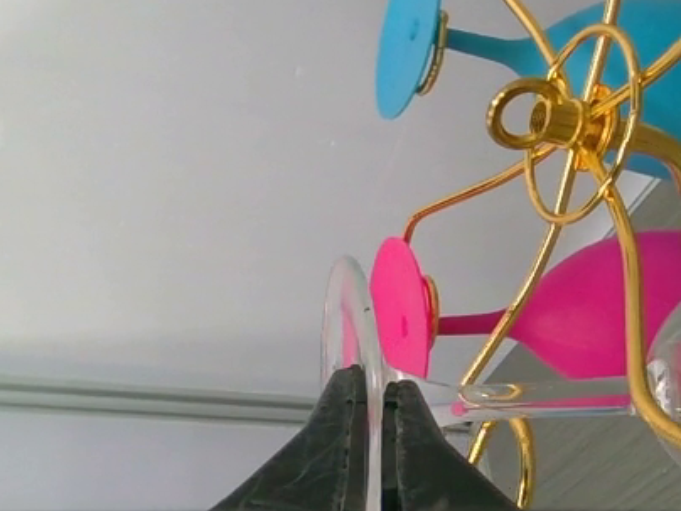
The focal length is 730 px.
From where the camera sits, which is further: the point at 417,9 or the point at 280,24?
the point at 280,24

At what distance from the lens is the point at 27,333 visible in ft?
2.56

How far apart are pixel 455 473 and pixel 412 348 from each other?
0.20 m

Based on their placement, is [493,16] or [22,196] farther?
[22,196]

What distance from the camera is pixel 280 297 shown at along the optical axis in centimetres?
76.5

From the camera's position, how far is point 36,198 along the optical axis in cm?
64.6

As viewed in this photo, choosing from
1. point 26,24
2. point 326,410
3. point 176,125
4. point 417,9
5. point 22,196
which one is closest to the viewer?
point 326,410

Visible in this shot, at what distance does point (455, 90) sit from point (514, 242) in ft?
0.66

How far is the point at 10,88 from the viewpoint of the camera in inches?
22.24

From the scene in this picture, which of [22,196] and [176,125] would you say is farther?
[22,196]

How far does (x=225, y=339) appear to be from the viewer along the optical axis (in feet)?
2.68

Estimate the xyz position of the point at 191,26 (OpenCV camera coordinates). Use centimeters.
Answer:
(-10.3, -16.0, 53.4)

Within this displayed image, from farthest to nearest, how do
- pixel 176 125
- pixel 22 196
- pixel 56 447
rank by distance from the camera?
pixel 56 447, pixel 22 196, pixel 176 125

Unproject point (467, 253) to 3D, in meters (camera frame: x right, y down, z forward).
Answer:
(0.129, -0.001, 0.732)

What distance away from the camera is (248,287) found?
749 millimetres

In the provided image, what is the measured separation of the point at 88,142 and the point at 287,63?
0.18 meters

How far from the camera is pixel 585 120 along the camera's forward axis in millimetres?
205

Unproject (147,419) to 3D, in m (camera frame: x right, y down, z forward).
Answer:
(-0.228, 0.196, 0.872)

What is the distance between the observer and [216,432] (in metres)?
0.89

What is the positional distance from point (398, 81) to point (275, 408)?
0.66m

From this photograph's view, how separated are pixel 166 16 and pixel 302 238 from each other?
0.807 ft

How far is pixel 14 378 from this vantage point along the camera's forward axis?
2.749 feet

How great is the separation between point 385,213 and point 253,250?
132mm
